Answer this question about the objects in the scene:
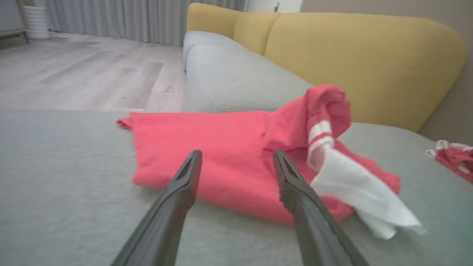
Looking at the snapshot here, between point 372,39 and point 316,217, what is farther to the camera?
point 372,39

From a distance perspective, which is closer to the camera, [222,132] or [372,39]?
[222,132]

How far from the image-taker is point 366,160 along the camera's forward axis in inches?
8.04

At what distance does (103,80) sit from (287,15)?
4.703 feet

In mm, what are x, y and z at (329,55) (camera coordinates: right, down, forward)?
(434, -401, 826)

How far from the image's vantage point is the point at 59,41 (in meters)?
2.08

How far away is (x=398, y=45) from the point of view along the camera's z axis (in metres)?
0.56

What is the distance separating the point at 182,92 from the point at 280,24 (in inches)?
34.03

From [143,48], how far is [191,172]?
9.899 feet

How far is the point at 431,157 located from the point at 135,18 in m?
3.68

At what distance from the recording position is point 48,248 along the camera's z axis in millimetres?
120

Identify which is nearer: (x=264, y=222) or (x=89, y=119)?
(x=264, y=222)

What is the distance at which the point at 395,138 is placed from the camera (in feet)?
1.32

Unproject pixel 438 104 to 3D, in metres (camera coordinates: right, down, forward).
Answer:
(0.765, -0.138, 0.643)

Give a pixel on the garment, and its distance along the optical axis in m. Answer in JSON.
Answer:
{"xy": [222, 151], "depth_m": 0.180}

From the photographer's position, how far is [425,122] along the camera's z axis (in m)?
0.68

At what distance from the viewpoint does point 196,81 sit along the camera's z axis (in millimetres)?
684

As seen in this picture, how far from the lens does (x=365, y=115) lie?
66.7 cm
